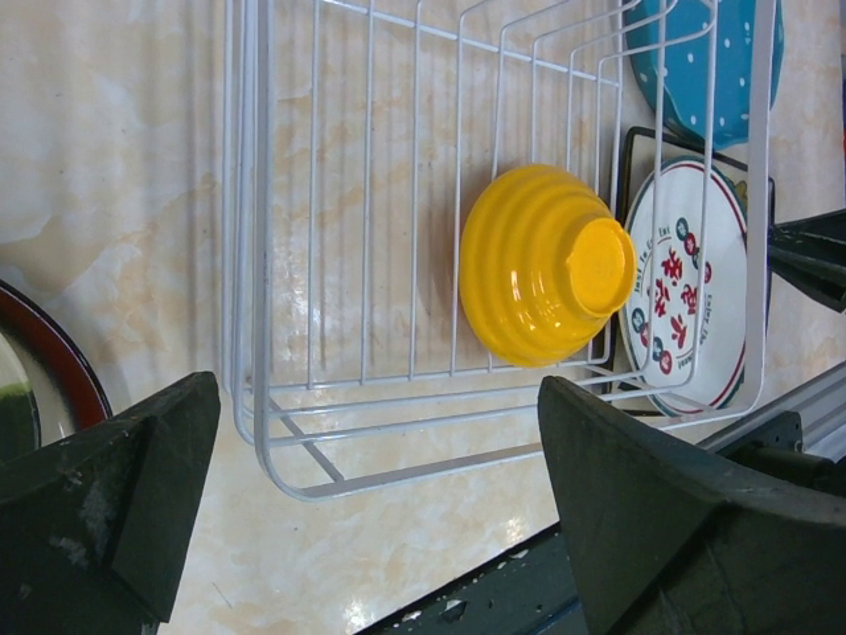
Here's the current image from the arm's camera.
- finger-to-yellow glazed bowl at pixel 545,258 gap: 19.4 centimeters
- fingertips to the dish rack at pixel 398,98 along approach axis: 23.0 centimeters
- the dish rack at pixel 398,98 horizontal side vs hand: Right
